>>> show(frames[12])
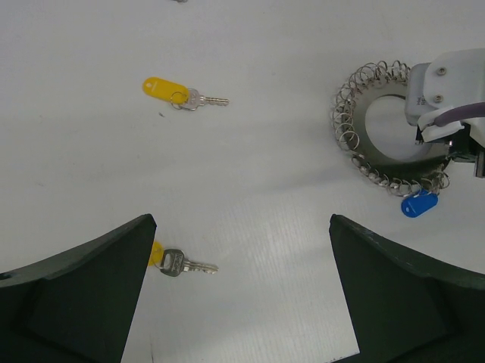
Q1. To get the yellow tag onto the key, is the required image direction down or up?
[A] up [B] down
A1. B

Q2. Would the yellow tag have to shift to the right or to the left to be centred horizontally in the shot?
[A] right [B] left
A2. A

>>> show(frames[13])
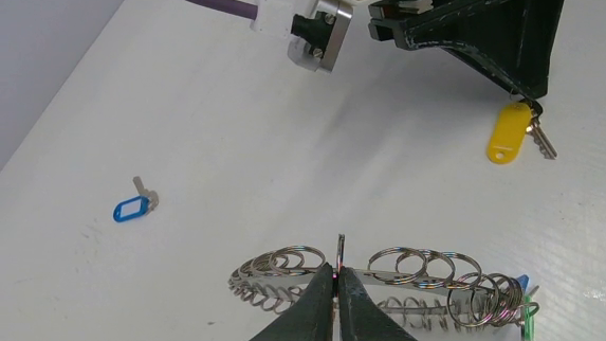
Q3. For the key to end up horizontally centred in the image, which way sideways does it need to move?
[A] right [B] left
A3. B

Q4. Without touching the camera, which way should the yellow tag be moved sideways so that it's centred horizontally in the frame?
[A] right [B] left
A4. B

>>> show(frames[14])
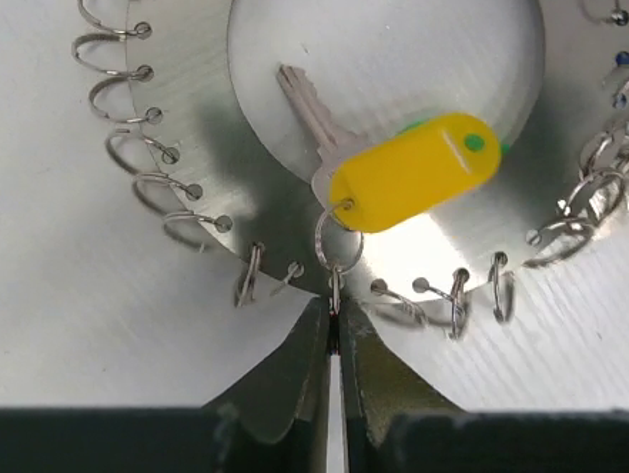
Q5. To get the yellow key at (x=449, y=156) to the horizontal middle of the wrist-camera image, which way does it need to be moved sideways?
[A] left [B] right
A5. A

